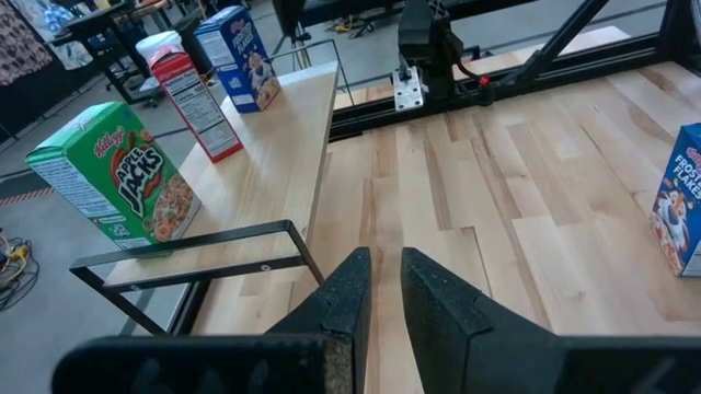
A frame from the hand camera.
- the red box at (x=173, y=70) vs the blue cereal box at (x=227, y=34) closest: the red box
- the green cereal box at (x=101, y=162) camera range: 267 mm
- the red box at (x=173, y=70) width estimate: 39 mm
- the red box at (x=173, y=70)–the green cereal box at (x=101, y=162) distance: 139 mm
